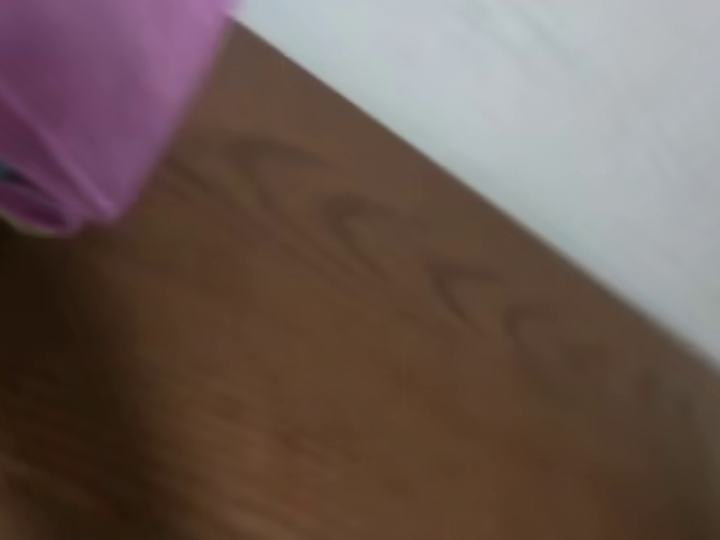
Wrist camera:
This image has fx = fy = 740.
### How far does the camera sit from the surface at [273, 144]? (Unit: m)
approximately 0.558 metres

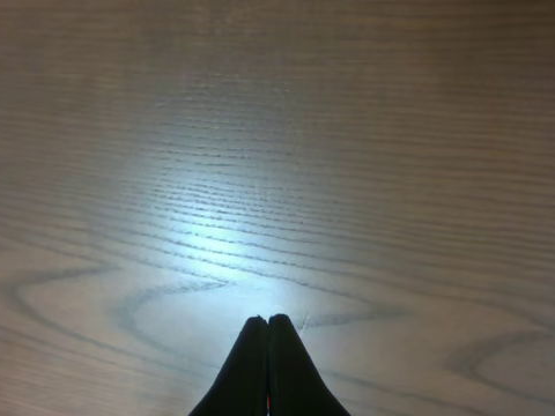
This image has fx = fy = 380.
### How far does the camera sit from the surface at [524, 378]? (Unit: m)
approximately 0.238 metres

